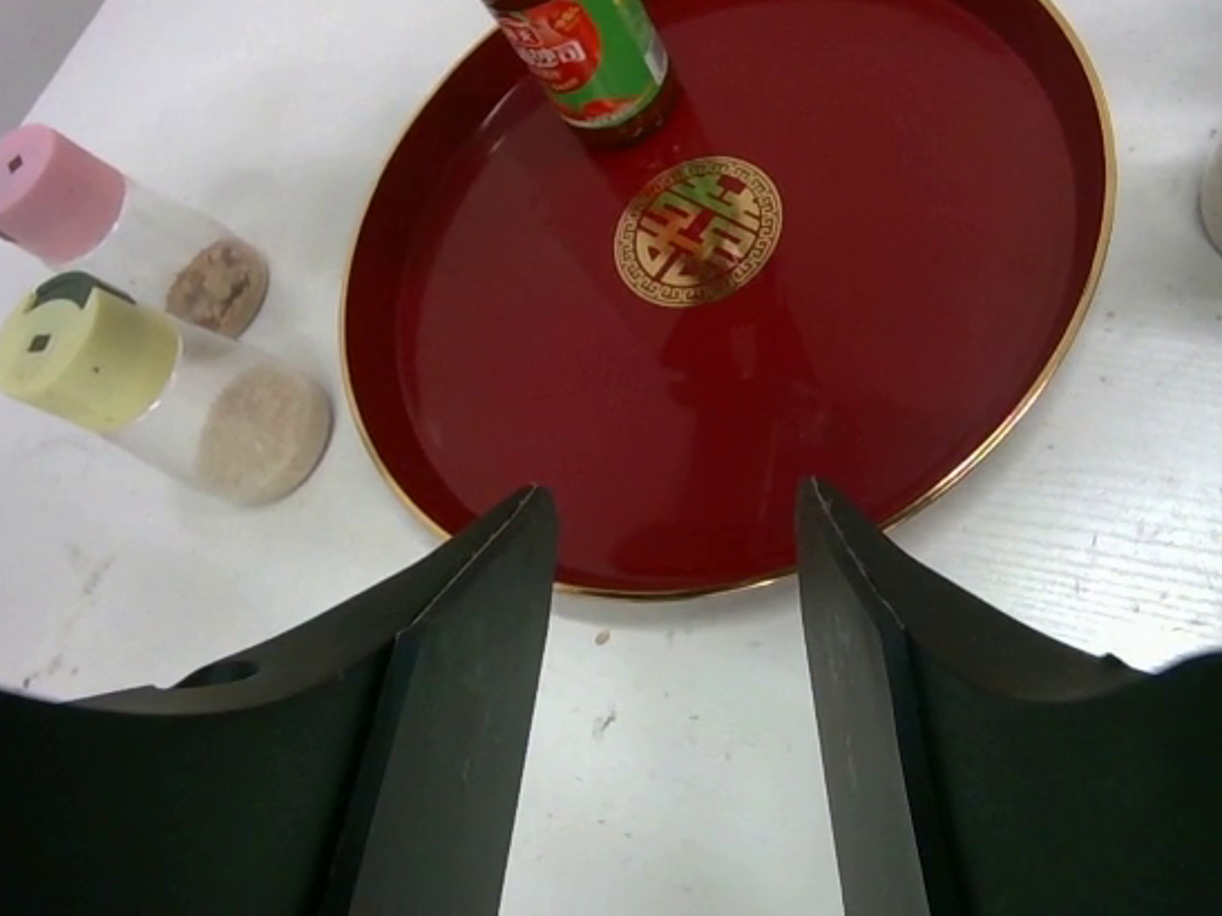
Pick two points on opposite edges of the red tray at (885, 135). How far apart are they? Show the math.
True size ~ 29.1 cm
Opposite edges: (382, 471), (1076, 39)
Size in pixels = sqrt((1076 - 382)**2 + (471 - 39)**2) = 817 px
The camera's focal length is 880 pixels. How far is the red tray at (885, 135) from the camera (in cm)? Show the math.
Depth = focal length * true size / size in pixels = 880 * 29.1 / 817 = 31.3 cm
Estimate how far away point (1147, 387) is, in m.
0.273
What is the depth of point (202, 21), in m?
0.550
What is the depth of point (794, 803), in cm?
25.7
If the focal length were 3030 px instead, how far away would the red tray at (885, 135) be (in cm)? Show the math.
Depth = focal length * true size / size in pixels = 3030 * 29.1 / 817 = 107.9 cm
